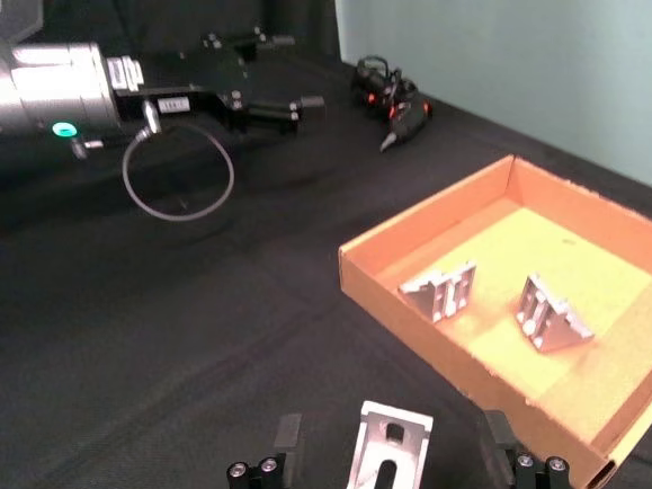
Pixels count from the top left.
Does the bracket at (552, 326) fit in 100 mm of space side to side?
yes
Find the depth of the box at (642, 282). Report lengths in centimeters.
approximately 34.5 cm
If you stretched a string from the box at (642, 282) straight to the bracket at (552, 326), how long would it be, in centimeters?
approximately 12.9 cm
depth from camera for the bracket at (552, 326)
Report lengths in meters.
approximately 0.271 m
